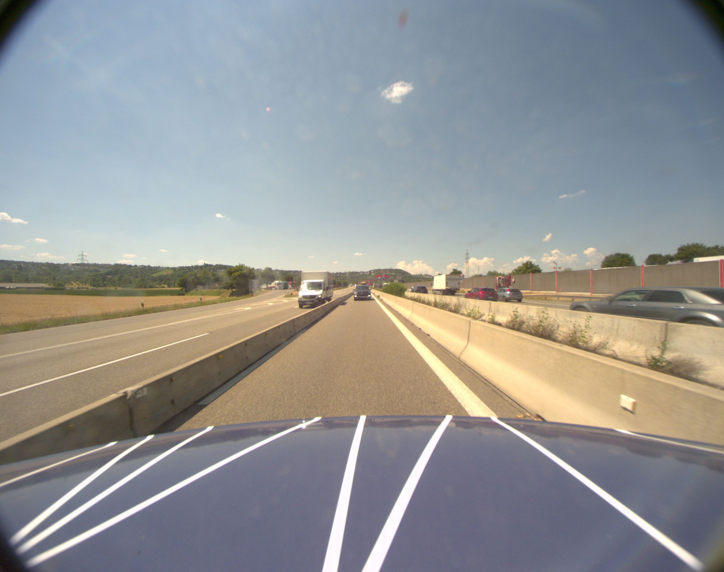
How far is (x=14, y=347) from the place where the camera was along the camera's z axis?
8.79 m

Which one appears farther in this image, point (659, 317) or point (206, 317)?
point (206, 317)

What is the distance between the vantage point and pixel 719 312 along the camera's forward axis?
18.1 feet

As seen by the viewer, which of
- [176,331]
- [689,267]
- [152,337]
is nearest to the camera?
[152,337]

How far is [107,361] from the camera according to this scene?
21.3ft

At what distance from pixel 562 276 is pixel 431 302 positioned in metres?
31.7

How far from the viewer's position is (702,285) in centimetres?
2245

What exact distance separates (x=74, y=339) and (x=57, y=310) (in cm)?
4231

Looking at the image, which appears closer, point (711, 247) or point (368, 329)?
point (368, 329)

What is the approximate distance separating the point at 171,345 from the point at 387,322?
8101 mm

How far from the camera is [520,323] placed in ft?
26.5

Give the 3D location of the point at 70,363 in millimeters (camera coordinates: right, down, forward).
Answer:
(-7404, 1891, 6423)

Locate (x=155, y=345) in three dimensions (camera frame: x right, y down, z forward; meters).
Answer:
(-6.74, 1.84, 8.24)

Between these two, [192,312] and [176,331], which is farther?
[192,312]

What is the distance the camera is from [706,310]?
5.64 metres

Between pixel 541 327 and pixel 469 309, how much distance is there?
5506 mm

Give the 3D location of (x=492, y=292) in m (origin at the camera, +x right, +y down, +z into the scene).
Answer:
(11.09, 0.34, 21.89)

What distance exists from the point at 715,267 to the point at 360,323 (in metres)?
31.9

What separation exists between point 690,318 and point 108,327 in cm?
2174

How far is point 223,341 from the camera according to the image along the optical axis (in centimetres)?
850

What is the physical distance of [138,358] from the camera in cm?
668

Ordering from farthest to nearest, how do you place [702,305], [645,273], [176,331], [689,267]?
[645,273] → [689,267] → [176,331] → [702,305]

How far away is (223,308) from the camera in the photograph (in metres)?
23.7
